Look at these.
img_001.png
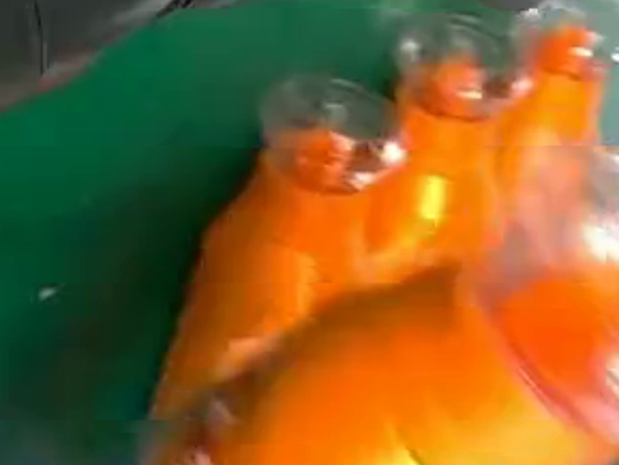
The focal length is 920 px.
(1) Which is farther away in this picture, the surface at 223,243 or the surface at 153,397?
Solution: the surface at 153,397
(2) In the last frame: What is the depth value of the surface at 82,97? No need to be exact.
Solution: 0.32 m
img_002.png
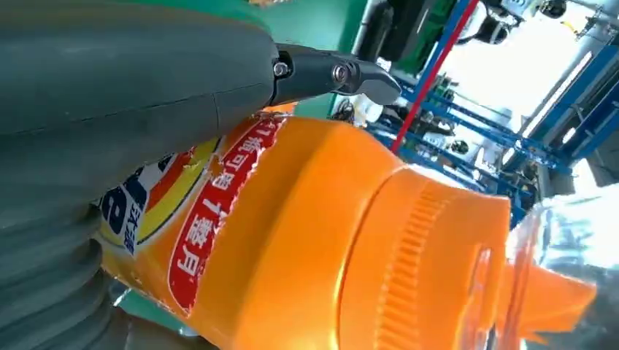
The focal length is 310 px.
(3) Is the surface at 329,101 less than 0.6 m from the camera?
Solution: nope
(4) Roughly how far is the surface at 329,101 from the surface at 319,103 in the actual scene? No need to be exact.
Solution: 0.07 m
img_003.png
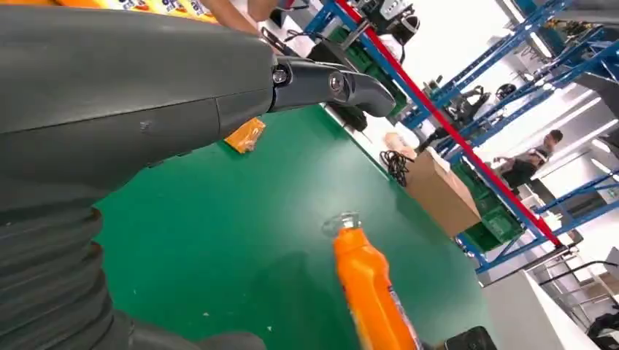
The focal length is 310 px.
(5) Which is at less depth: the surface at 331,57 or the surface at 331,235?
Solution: the surface at 331,235
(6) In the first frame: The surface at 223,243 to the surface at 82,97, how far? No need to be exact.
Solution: 0.11 m
